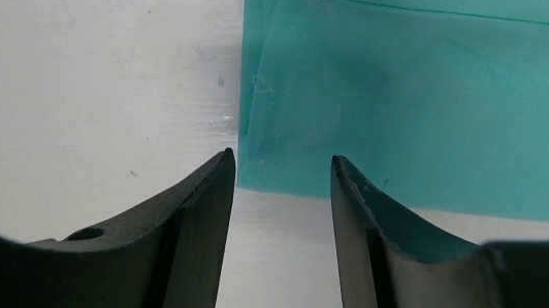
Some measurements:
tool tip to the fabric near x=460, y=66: 3.5 in
